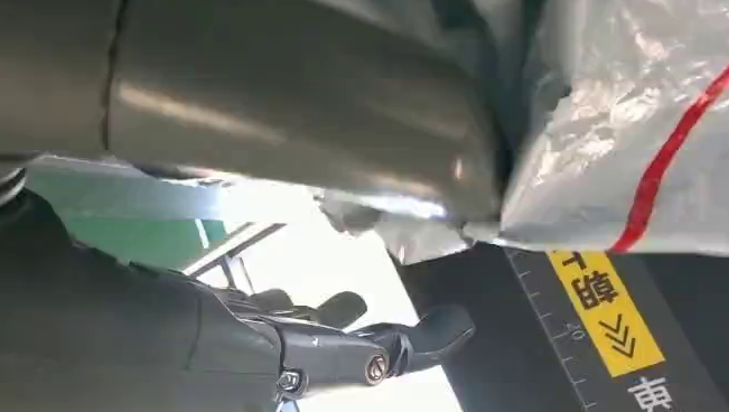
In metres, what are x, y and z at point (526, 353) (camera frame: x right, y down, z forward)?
(0.075, 0.068, 0.230)

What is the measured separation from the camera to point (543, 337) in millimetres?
227

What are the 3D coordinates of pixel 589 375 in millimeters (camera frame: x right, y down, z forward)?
(99, 75, 219)

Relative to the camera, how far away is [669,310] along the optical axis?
208 mm

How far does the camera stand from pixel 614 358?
21.5cm

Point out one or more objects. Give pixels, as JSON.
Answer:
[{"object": "parcel", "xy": [679, 120]}]

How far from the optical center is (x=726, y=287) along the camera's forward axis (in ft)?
0.660

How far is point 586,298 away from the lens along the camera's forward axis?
22.1 cm

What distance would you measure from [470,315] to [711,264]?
103 mm

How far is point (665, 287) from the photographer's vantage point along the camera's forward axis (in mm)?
209

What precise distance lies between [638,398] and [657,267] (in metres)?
0.056

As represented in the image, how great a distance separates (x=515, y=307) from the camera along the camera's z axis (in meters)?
0.233

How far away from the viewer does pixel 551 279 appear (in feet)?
0.746
